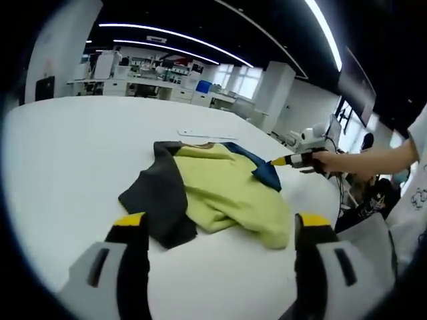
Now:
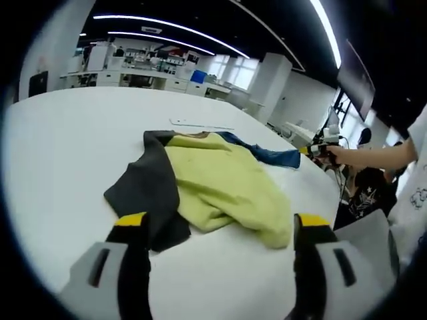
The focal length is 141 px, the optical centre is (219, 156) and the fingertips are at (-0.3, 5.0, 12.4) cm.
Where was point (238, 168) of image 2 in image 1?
[241, 176]
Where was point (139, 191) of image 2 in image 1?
[151, 195]
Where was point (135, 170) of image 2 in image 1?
[147, 177]
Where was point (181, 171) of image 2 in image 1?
[189, 178]
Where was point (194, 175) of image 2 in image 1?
[200, 182]
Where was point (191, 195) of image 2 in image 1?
[198, 200]
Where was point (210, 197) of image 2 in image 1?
[215, 202]
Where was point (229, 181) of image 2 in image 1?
[233, 188]
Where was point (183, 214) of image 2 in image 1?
[191, 216]
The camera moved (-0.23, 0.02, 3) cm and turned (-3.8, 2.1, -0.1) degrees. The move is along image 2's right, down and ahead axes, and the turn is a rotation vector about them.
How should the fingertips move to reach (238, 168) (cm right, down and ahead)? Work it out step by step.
Same point in image 1: (241, 176)
Lens distortion: small
With the camera's turn undone = (241, 176) rotated by (3.8, -2.1, 0.1) degrees = (236, 166)
Shift in x = 236 - 238 = -2 px, too small to triangulate
Depth ≈ 37.1 cm
Right of the camera = (x - centre x) × depth / focal length = (238 - 219) × 37.1 / 141 = 5.0 cm
Down from the camera = (y - centre y) × depth / focal length = (168 - 156) × 37.1 / 141 = 3.2 cm
From the fingertips = (right, down, depth) - fingertips = (5.0, 3.2, 37.1) - (-0.3, 5.0, 12.4) = (5.3, -1.8, 24.7) cm
Would closing now pinch that exact spot? no
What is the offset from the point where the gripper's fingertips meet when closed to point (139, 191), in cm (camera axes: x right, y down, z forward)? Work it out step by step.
Same point in image 1: (151, 195)
Lens distortion: too large to triangulate
Depth ≈ 19.9 cm
Right of the camera ≈ -13.1 cm
Down from the camera ≈ 5.7 cm
From the fingertips = (right, down, depth) - fingertips = (-13.1, 5.7, 19.9) - (-0.3, 5.0, 12.4) = (-12.8, 0.7, 7.5) cm
Would closing now pinch that exact spot? no
